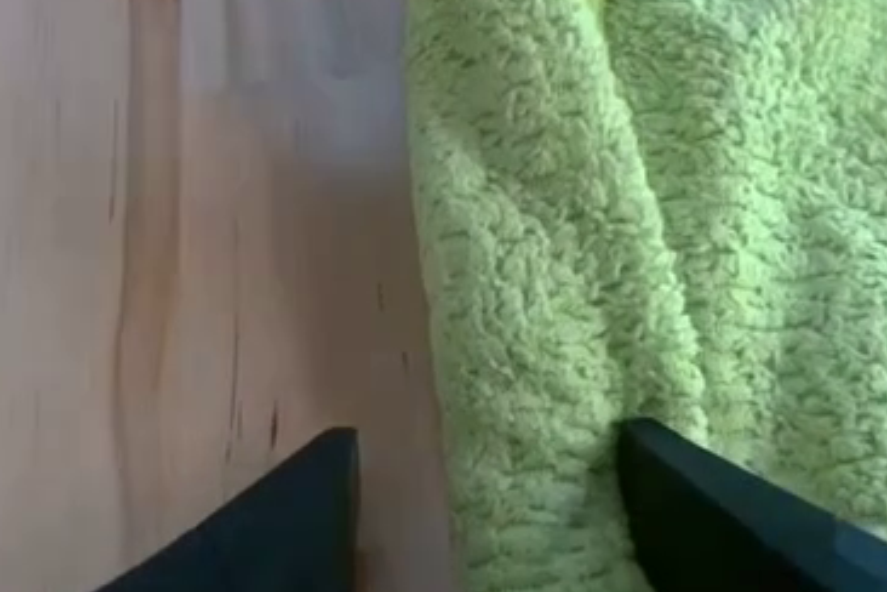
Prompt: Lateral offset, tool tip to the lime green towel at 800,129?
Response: Right by 5.8 centimetres.

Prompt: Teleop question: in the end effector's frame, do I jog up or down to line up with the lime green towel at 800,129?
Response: Up.

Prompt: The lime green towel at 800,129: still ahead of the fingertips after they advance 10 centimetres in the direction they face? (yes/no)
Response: No.

